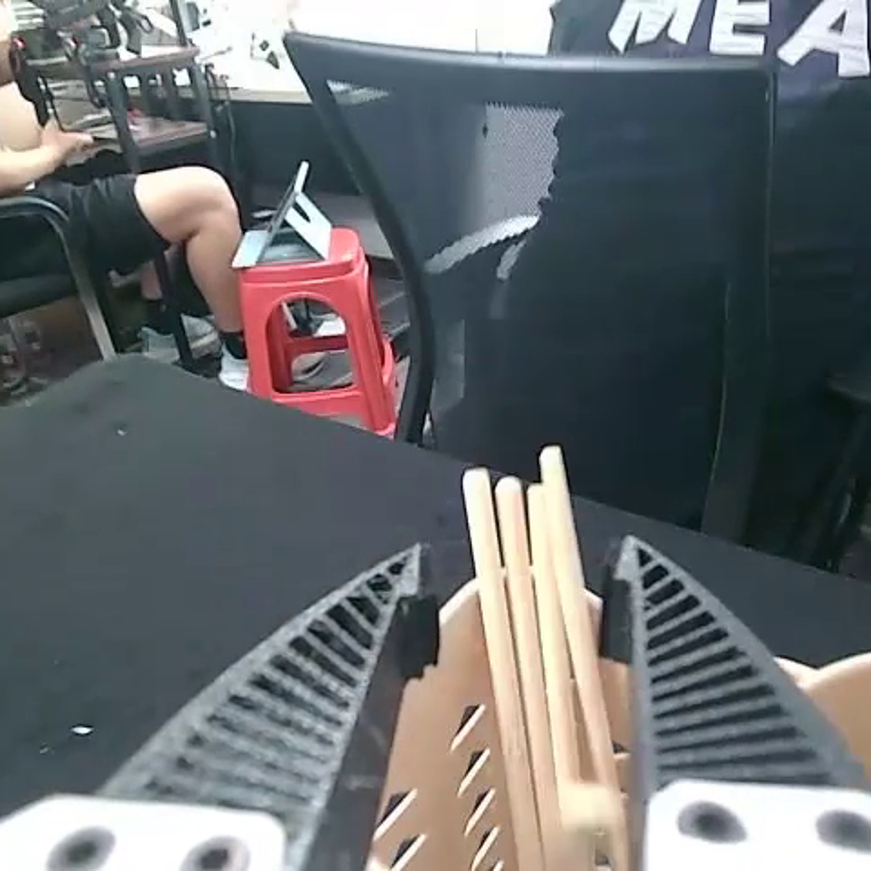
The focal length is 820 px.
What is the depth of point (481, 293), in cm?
71.1
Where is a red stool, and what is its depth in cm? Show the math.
Location: (336, 282)
Edge pixels: (245, 343), (380, 330)
Span in pixels = √((380 - 245)² + (343 - 330)²) = 136 px
Physical span ≈ 26.6 cm
Depth = focal length · physical span / span in pixels = 820 · 26.6 / 136 = 160.4 cm
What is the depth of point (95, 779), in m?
0.31
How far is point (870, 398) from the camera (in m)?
0.71
